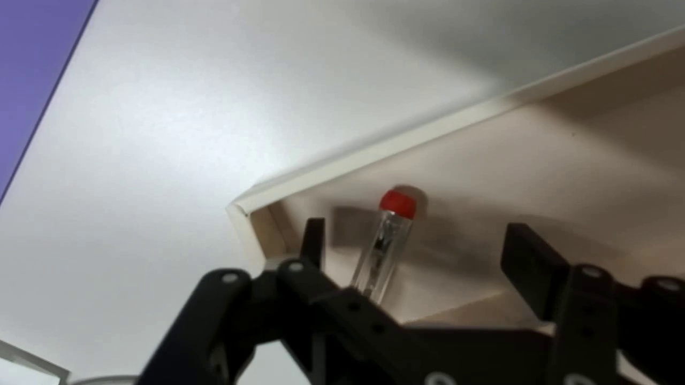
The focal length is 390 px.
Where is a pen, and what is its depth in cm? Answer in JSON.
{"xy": [382, 248], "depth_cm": 17.7}
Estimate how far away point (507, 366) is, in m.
0.084
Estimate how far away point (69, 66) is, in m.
0.172
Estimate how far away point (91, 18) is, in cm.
16.7
